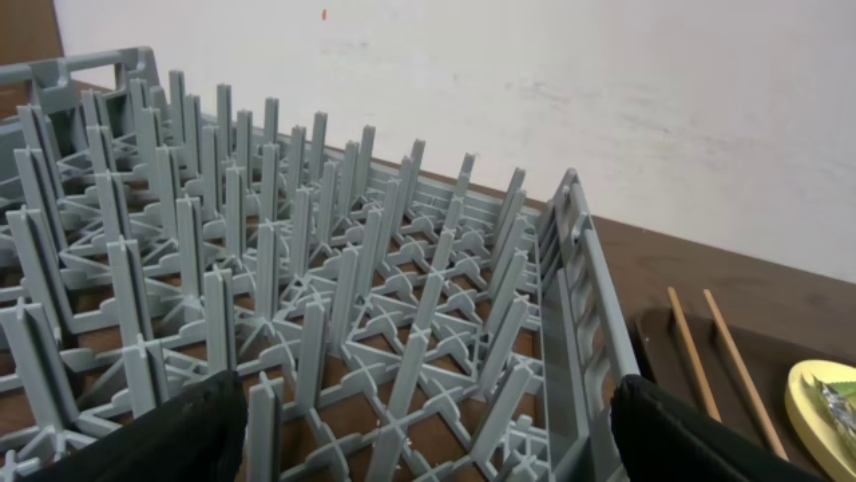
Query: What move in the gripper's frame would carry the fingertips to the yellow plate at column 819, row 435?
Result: Right: 292mm, then down: 202mm, then forward: 157mm.
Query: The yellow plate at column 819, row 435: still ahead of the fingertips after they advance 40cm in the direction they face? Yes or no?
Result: No.
